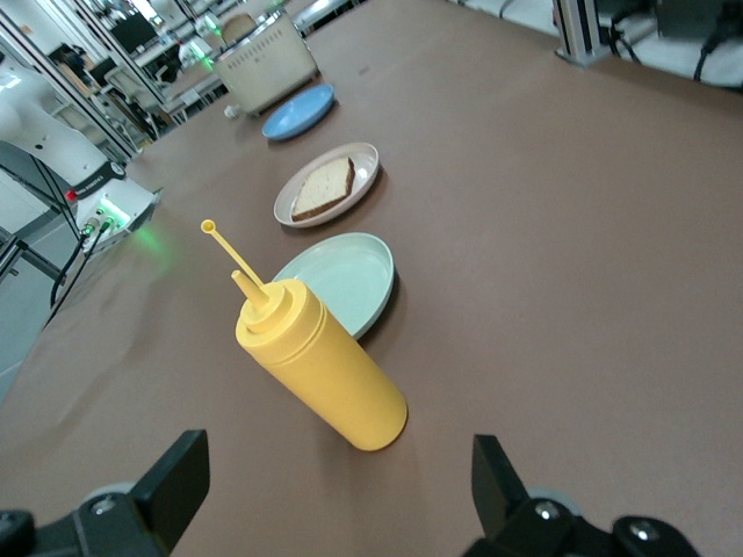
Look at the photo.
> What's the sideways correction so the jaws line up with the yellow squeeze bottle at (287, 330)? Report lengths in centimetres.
left by 4cm
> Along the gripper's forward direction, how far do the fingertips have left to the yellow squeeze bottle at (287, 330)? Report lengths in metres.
0.13m
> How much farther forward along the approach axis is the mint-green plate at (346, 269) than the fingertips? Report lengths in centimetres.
42cm
